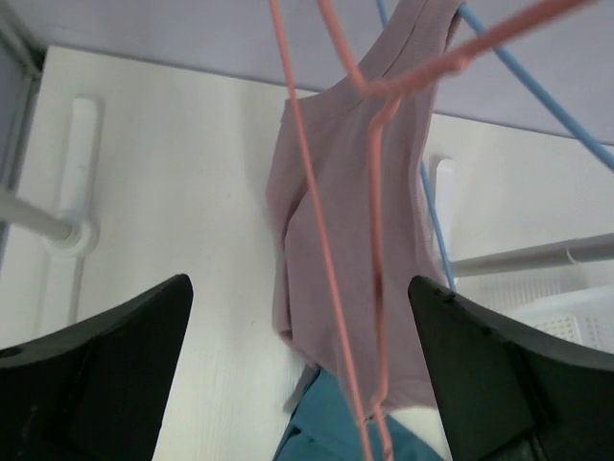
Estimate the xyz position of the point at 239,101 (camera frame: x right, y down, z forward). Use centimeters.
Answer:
(-10.4, -19.9, 56.0)

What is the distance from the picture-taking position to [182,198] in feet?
1.694

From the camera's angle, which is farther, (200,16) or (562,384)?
(200,16)

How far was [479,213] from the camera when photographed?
62.2 cm

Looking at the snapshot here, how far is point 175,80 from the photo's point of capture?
543 mm

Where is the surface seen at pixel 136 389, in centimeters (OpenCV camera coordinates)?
(-4.6, 4.2, 10.0)

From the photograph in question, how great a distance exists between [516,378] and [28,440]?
91 millimetres

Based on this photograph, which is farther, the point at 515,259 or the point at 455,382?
the point at 515,259

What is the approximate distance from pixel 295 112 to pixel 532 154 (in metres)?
0.513

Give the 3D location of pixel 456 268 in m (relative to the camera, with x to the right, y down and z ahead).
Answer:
(0.201, 0.047, 0.507)

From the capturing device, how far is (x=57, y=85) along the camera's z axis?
50.4 centimetres

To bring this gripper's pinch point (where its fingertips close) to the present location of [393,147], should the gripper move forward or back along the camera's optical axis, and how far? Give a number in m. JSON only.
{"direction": "forward", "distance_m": 0.108}

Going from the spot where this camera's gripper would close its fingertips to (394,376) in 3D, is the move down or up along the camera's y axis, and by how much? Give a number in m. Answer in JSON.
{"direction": "down", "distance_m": 0.100}

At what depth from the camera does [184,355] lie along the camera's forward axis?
1.583 ft

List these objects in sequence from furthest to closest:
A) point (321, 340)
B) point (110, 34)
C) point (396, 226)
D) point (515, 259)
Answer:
point (110, 34), point (321, 340), point (515, 259), point (396, 226)

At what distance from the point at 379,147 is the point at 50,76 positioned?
49.0 cm

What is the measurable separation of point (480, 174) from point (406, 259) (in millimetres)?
452

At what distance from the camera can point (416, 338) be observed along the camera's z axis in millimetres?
278

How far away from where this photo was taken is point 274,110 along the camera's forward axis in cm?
57.1

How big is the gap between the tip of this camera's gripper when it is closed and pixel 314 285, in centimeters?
29.6

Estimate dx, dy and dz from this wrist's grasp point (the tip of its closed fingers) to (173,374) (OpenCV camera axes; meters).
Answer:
(-0.043, 0.028, -0.025)

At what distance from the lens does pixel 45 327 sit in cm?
43.6

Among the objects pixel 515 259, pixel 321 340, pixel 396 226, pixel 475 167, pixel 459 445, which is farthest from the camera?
pixel 475 167

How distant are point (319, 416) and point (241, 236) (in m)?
0.261

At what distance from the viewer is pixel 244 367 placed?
0.497 meters

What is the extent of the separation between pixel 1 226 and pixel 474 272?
610 mm

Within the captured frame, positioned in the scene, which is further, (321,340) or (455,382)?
(321,340)
